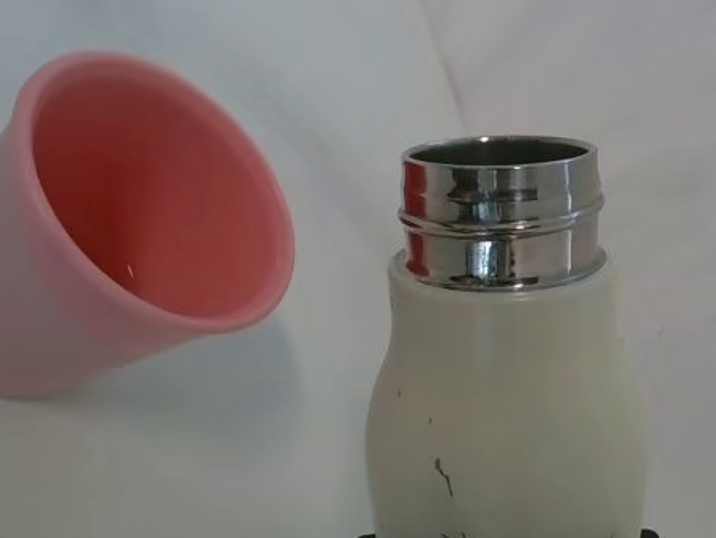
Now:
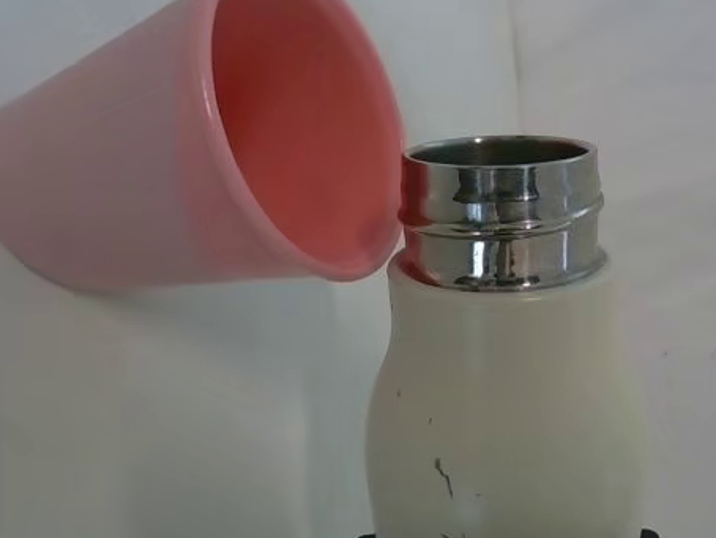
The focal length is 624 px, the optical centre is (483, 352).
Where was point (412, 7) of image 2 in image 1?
[325, 65]
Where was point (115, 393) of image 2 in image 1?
[76, 490]
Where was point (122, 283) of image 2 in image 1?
[52, 386]
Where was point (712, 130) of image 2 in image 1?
[649, 105]
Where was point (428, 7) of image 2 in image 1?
[342, 61]
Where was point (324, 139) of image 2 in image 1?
[209, 211]
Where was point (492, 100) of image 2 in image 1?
[431, 130]
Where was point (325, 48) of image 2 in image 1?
[183, 128]
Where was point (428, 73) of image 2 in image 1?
[354, 122]
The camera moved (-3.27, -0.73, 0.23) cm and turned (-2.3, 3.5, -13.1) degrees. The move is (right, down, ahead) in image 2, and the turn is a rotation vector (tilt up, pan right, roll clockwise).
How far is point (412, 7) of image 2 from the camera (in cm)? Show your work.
Same point in image 1: (325, 65)
Lens distortion: small
With the camera's turn undone = (325, 65) rotated by (2.3, -3.5, 13.1) degrees = (355, -4)
Parallax in x = 355 - 412 = -57 px
Pixels from centre = 355 - 483 = -128 px
Depth = (focal length * move right - pixels from centre * move ahead) / parallax = (624 * (-3.27) - (-128) * 0.23) / (-57) = (-2040.48 - (-29.44)) / (-57) = -2011.04 / (-57) = 35.3 cm
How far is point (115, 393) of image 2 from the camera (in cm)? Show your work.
Same point in image 1: (76, 490)
Lens distortion: small
With the camera's turn undone = (76, 490) rotated by (2.3, -3.5, 13.1) degrees = (3, 366)
Parallax in x = 3 - 115 = -112 px
Pixels from centre = 3 - 483 = -480 px
Depth = (focal length * move right - pixels from centre * move ahead) / parallax = (624 * (-3.27) - (-480) * 0.23) / (-112) = (-2040.48 - (-110.4)) / (-112) = -1930.08 / (-112) = 17.2 cm
